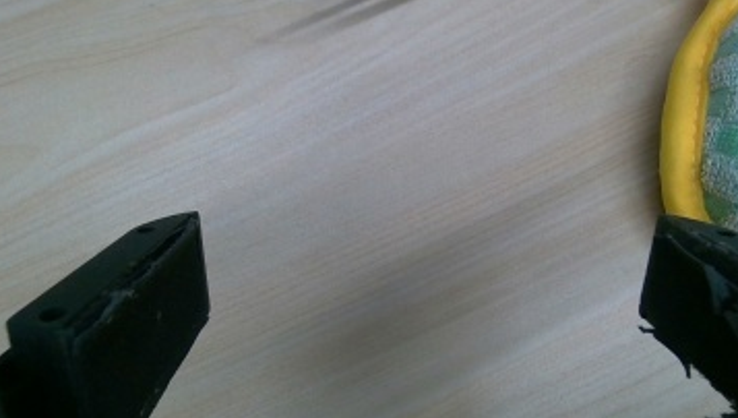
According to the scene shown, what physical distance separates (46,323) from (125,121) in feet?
0.394

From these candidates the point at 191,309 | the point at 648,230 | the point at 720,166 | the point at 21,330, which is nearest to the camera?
the point at 21,330

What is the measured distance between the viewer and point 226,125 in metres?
0.157

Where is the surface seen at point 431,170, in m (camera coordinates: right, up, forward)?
(0.021, 0.013, 0.152)

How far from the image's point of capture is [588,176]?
151 mm

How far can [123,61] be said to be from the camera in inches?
6.39

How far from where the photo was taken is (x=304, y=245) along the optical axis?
5.83 inches

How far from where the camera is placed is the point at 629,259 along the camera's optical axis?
146mm

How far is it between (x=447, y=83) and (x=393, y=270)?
6.9 cm

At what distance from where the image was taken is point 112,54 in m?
0.163

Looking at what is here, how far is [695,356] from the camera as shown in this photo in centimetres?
7.6

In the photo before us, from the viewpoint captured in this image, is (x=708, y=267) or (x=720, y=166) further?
(x=720, y=166)

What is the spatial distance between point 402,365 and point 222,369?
0.056 m

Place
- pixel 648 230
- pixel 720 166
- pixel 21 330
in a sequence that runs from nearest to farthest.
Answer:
1. pixel 21 330
2. pixel 720 166
3. pixel 648 230

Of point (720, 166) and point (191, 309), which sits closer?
point (191, 309)

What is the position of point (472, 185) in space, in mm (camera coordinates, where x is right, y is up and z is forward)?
(35, 8, 151)

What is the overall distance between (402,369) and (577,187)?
85 millimetres

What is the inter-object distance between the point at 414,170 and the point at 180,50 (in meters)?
0.095

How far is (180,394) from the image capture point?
0.140 metres

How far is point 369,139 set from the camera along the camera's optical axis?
0.508 ft

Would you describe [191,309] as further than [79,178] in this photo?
No

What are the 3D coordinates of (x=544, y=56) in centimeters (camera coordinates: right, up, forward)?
(6.4, 5.5, 16.0)
